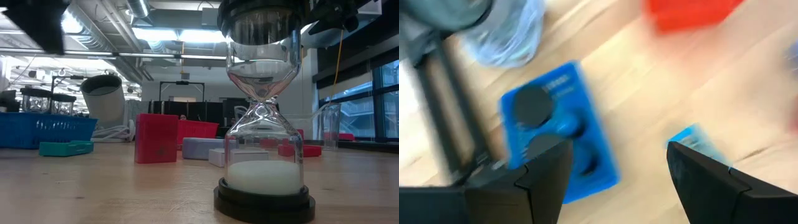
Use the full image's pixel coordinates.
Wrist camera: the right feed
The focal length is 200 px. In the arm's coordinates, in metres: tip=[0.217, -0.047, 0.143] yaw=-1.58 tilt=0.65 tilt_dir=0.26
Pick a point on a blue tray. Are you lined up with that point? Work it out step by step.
Blue tray: at (568, 93)
Spot straight below the gripper: (633, 161)
Error right in the picture ≈ -0.074 m
Error up in the picture ≈ 0.082 m
Picture right, in the arm's axes = (cos(yaw), sin(yaw)) = (cos(-1.58), sin(-1.58)) = (-0.009, -1.000)
Picture up, in the arm's axes = (-sin(yaw), cos(yaw)) = (1.000, -0.009)
Move = error right × picture right + error up × picture up = -0.074 × (-0.009, -1.000) + 0.082 × (1.000, -0.009) = (0.083, 0.073) m
Target = tip + move = (0.217, -0.047) + (0.083, 0.073) = (0.300, 0.026) m
Length of the move = √(0.083² + 0.073²) = 0.111 m
Lined up (within 0.02 m)? 0.111 ≥ 0.02, so no
